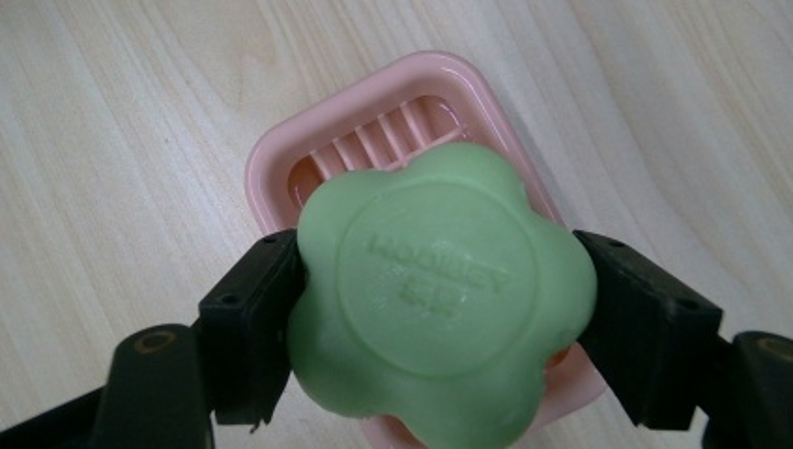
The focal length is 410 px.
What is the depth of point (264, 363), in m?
0.070
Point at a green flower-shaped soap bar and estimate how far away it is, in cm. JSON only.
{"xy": [447, 298], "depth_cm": 7.2}
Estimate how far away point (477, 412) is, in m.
0.070
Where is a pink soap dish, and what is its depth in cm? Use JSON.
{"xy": [421, 105], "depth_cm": 13.8}
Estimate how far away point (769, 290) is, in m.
0.149
